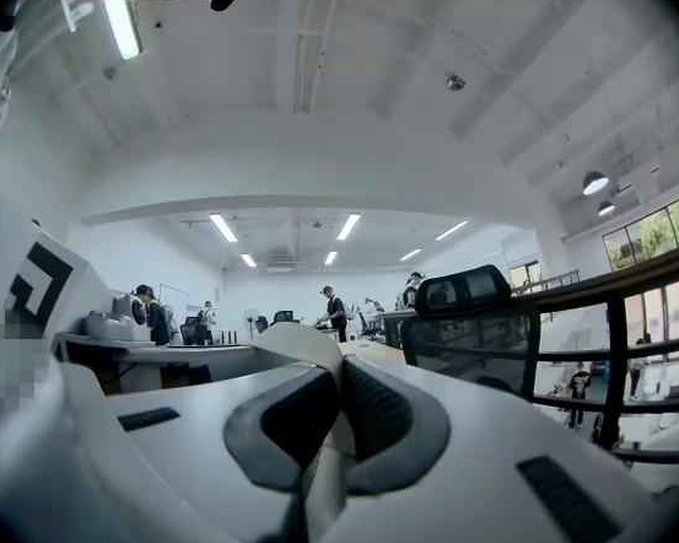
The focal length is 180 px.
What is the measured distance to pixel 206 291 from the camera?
493.3cm

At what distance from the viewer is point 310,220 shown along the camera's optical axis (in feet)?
15.262

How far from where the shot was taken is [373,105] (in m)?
1.994

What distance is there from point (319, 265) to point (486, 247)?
4.800m

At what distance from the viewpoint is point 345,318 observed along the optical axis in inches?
141.78

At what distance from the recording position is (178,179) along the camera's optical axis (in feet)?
4.730

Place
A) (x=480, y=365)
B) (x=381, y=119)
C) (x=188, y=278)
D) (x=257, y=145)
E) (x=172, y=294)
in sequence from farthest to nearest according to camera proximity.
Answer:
(x=188, y=278) → (x=172, y=294) → (x=381, y=119) → (x=257, y=145) → (x=480, y=365)

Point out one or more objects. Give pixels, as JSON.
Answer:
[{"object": "strap", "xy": [301, 343]}]

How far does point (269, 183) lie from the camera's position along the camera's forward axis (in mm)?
1625

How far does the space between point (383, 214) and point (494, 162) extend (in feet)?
8.762

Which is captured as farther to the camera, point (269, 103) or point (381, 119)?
point (381, 119)

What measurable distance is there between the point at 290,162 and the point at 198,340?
3677 millimetres

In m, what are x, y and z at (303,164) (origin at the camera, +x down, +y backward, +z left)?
(-1.118, -1.750, 0.371)

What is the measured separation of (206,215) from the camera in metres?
3.319

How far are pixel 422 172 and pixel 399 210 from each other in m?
0.656

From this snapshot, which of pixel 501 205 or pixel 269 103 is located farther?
pixel 501 205

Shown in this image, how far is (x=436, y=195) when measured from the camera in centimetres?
209.1

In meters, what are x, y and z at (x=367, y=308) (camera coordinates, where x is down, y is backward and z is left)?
(1.174, -5.711, -0.883)
